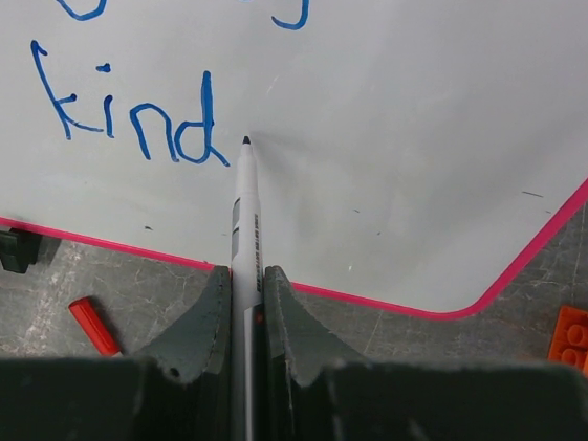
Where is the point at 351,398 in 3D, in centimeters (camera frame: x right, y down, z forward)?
(0.4, 1.2, 3.1)

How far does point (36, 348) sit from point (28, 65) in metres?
0.184

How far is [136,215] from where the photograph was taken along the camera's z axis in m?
0.235

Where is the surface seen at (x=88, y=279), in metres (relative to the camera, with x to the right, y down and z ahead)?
(-0.131, 0.037, 0.277)

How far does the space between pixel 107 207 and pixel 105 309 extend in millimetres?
82

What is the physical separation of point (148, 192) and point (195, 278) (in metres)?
0.082

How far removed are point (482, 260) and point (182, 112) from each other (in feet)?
0.523

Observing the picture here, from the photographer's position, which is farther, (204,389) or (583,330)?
(583,330)

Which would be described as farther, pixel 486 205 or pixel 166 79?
pixel 486 205

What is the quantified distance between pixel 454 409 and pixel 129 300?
27.8cm

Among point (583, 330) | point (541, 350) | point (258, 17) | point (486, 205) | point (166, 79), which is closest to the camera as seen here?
point (258, 17)

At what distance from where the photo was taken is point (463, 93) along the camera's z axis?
0.556 feet

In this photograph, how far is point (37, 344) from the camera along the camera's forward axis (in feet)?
0.900

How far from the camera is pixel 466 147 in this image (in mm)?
185

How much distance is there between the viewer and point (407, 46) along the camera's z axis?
0.521ft

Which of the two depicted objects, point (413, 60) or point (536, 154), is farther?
point (536, 154)

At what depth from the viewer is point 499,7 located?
0.485ft

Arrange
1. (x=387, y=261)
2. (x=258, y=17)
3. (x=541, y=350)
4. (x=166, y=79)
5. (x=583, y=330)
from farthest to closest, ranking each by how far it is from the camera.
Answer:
1. (x=541, y=350)
2. (x=583, y=330)
3. (x=387, y=261)
4. (x=166, y=79)
5. (x=258, y=17)

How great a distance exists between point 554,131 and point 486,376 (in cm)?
17.2

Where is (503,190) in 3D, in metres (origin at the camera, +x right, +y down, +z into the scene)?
(0.088, -0.013, 0.199)

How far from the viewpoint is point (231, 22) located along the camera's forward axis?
157 mm

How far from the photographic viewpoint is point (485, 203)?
0.205 m

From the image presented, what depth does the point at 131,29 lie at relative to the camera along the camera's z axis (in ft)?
0.531
